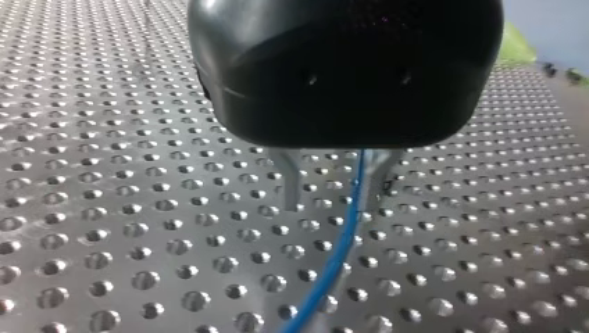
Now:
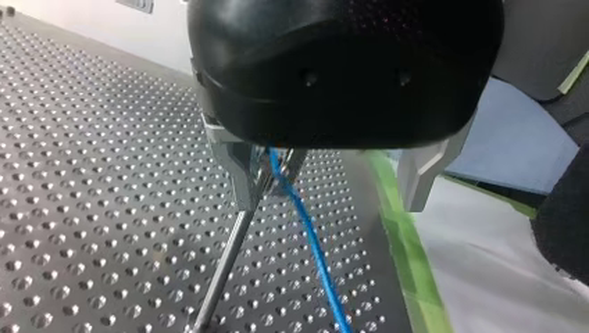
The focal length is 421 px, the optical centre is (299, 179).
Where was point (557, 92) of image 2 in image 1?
out of view
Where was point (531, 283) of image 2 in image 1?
out of view
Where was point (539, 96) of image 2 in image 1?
out of view
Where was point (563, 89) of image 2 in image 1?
out of view
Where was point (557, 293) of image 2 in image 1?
out of view
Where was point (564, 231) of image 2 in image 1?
out of view
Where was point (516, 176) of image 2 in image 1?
out of view
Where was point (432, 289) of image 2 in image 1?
out of view
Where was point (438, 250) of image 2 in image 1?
out of view
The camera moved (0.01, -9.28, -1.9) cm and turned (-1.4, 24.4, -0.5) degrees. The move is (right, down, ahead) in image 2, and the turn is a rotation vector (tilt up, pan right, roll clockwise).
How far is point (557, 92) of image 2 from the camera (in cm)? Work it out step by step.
Match in image 1: out of view, so can't triangulate
Depth ≈ 102.3 cm
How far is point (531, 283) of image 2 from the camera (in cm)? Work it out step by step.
Match in image 1: out of view, so can't triangulate
Depth ≈ 51.0 cm
